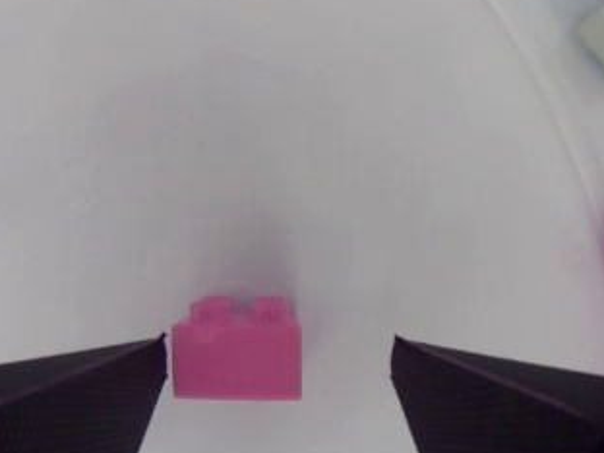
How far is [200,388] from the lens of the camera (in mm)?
99

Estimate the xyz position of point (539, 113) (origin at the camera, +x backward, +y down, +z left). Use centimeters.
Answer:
(-14.1, -4.2, -8.7)

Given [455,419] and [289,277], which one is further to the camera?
[289,277]

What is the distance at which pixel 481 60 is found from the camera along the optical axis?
0.463ft

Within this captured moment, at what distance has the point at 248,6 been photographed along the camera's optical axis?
0.453ft

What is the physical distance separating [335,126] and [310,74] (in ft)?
0.064

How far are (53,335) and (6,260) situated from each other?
3.2 centimetres

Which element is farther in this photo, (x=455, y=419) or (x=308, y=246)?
(x=308, y=246)

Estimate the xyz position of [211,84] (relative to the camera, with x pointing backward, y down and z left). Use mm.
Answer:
(-136, -46, 29)

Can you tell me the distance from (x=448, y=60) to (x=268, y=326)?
0.108m

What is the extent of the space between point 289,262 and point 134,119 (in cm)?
6.9

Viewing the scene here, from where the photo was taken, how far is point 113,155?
0.133 metres

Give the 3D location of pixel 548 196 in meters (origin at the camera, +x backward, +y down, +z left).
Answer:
(-0.139, -0.011, -0.088)

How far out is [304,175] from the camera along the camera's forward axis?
13.5cm

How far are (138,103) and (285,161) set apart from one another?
0.053m

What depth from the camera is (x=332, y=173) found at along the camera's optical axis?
13.6 cm

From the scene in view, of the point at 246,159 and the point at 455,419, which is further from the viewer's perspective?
the point at 246,159

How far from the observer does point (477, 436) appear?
0.073 meters

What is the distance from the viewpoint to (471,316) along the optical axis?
13.5 cm

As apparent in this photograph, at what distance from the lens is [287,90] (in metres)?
0.137
